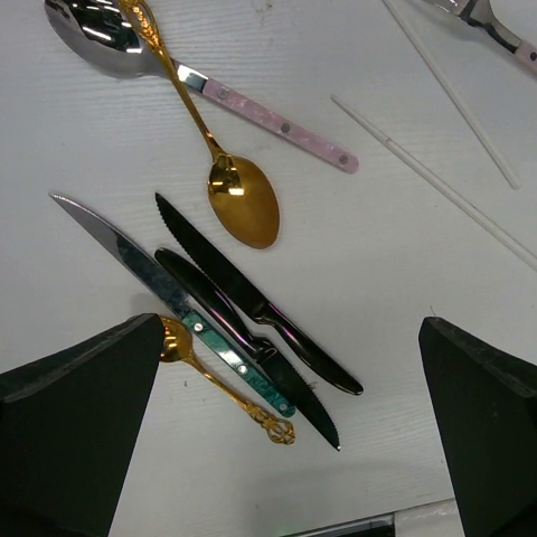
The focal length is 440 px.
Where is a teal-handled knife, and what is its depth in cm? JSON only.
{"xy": [123, 248], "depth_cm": 30.0}
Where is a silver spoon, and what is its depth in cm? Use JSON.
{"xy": [91, 27], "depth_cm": 25.0}
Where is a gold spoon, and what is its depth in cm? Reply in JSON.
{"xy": [242, 198], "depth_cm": 28.6}
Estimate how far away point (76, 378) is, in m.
0.095
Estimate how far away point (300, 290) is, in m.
0.330
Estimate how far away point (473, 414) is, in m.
0.104
